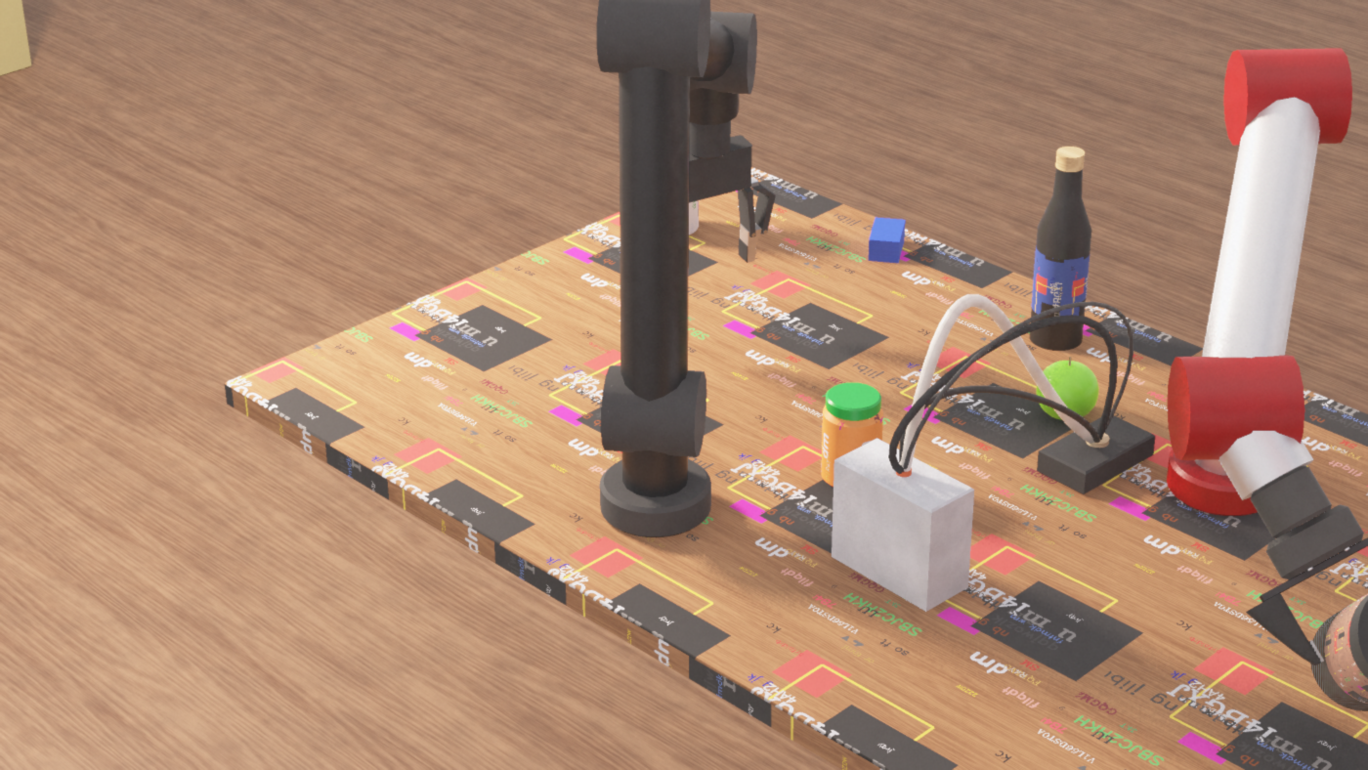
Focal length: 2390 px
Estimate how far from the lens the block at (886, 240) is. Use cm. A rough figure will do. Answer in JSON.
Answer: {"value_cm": 288}
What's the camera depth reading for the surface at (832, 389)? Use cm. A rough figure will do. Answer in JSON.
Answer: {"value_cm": 243}
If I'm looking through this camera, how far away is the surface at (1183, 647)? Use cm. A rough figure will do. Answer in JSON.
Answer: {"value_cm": 221}
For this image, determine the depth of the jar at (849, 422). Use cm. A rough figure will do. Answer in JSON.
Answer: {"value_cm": 240}
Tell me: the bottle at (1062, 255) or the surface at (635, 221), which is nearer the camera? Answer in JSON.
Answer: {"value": "surface at (635, 221)"}
